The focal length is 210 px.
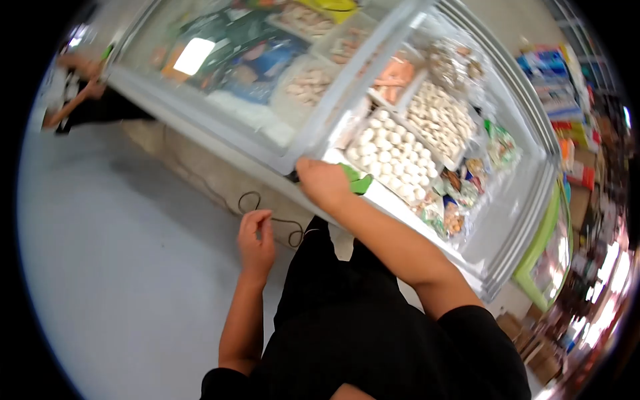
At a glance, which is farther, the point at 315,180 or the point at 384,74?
the point at 384,74

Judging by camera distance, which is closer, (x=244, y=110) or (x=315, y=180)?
(x=315, y=180)

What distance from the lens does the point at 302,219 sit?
1324 millimetres

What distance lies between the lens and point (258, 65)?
1.640 ft

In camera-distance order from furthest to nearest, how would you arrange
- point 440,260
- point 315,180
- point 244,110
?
1. point 244,110
2. point 315,180
3. point 440,260

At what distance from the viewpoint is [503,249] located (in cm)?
58.4

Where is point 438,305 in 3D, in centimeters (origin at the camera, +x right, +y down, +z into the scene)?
(15.5, 14.3, 23.6)

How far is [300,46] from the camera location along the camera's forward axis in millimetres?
501

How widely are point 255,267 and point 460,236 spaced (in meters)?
0.887

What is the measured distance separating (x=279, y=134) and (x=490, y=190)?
956mm

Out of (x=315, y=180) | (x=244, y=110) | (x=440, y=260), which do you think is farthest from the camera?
(x=244, y=110)

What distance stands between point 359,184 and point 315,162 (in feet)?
0.329

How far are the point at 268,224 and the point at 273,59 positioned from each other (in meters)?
0.511

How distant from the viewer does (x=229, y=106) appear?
1.563ft

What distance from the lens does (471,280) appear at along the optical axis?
571 millimetres

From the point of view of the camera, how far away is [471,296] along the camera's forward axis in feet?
0.737

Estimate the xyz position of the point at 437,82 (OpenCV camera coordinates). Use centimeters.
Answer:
(33.6, -38.4, 49.1)

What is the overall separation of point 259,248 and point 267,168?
0.155m

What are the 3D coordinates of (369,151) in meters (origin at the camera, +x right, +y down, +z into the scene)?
(0.106, -0.144, 0.526)

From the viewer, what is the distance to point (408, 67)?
0.510 m

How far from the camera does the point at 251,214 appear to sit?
34.6 cm

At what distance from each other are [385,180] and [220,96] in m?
0.546
